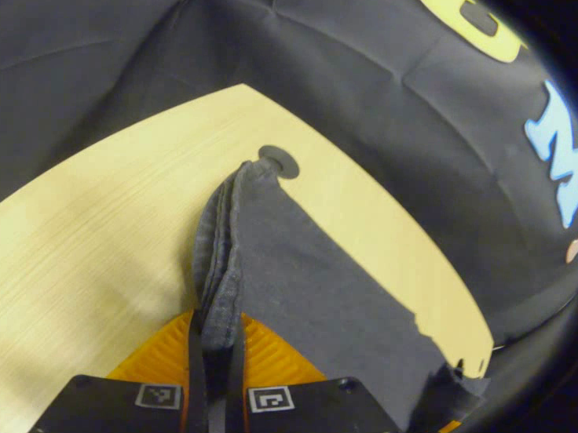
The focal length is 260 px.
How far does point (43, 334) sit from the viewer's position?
10.1 cm

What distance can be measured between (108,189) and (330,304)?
25.9cm

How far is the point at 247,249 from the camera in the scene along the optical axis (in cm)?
22.1

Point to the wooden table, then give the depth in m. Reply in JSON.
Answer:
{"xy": [57, 260], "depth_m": 0.137}

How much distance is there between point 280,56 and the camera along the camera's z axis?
553 millimetres

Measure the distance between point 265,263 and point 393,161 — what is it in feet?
1.797

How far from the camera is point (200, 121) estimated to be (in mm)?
313

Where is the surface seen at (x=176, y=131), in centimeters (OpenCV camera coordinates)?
(-13.8, -12.6, 28.0)

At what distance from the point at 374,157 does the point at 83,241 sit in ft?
2.177

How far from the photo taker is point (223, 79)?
2.139 feet

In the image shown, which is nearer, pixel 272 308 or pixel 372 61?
pixel 272 308

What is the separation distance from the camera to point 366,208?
39.8 centimetres

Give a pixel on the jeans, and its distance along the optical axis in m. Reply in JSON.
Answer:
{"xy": [309, 299], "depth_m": 0.233}

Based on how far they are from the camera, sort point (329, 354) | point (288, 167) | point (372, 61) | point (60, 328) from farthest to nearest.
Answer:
point (372, 61)
point (288, 167)
point (329, 354)
point (60, 328)

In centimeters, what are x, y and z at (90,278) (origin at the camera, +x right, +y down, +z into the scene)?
(-15.4, 5.9, 14.8)

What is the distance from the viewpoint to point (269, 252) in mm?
234

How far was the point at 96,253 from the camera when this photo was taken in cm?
16.1

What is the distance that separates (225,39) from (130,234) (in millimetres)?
723

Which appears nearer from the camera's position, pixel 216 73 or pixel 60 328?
pixel 60 328
